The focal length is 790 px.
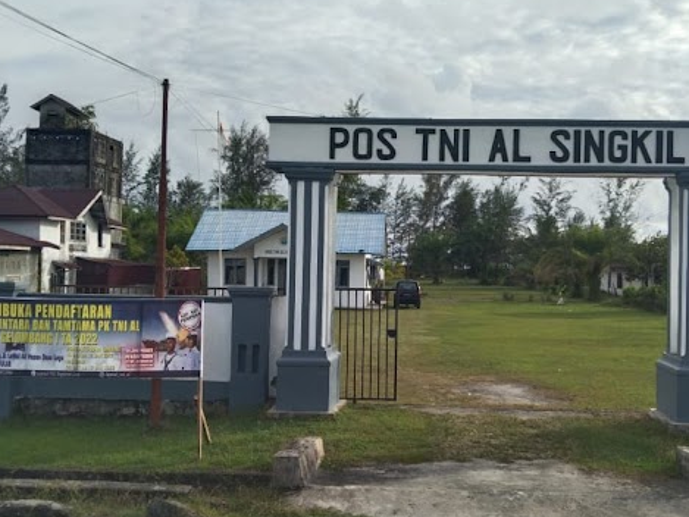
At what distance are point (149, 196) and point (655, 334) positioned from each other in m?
58.9

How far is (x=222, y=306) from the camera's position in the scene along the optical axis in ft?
34.3

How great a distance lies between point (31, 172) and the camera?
1857 inches

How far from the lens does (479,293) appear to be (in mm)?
53684

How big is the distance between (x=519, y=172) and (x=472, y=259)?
62.3 meters

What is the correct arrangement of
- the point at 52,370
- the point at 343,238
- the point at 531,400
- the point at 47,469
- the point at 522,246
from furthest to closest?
1. the point at 522,246
2. the point at 343,238
3. the point at 531,400
4. the point at 52,370
5. the point at 47,469

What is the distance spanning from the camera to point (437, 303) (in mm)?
39809

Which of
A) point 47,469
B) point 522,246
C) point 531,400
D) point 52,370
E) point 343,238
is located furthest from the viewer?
point 522,246

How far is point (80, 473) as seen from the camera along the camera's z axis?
7.58 meters

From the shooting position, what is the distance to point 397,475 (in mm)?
7761

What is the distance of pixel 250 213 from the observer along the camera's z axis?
120 ft

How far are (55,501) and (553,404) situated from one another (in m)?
7.26

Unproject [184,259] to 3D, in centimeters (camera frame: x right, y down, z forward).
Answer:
(-761, 3, 3823)

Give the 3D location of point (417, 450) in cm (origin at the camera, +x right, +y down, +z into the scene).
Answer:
(82, 213, 869)

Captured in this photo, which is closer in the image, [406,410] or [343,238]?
[406,410]

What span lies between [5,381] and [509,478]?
6474mm

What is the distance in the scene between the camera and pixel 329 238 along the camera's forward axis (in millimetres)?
10497

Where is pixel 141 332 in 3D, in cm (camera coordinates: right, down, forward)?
(-232, 85, 925)

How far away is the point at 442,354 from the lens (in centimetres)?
1773

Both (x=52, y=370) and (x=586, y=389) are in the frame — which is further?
(x=586, y=389)

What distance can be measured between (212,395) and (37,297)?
98.7 inches

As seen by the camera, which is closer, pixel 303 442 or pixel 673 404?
pixel 303 442

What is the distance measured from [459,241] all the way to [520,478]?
64.5 metres
